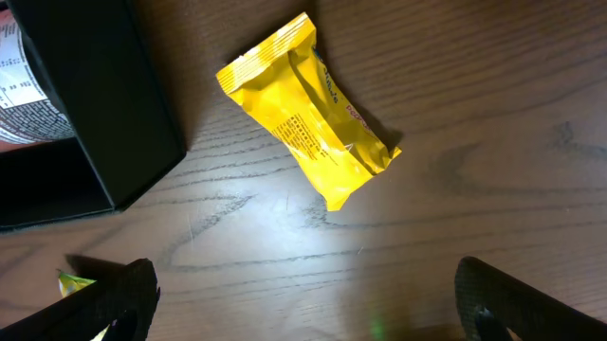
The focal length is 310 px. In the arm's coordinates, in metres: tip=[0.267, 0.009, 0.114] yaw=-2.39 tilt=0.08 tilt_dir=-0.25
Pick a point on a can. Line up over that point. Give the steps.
Can: at (19, 85)
Spot straight below the gripper: (308, 168)
Offset right in the picture: about -0.128 m
Offset up in the picture: about 0.053 m
Picture right, in the arm's axes = (cos(yaw), sin(yaw)) = (cos(-2.39), sin(-2.39)) = (-0.731, -0.683)
Picture up, in the arm's axes = (-sin(yaw), cos(yaw)) = (0.683, -0.731)
Move = offset right * picture right + offset up * picture up = -0.128 * (-0.731, -0.683) + 0.053 * (0.683, -0.731) = (0.130, 0.049) m
New position = tip + move = (0.267, 0.009) + (0.130, 0.049) = (0.397, 0.058) m
Length of the move = sqrt(0.130^2 + 0.049^2) = 0.139 m
Lined up already (within 0.02 m)? 0.139 >= 0.02, so no
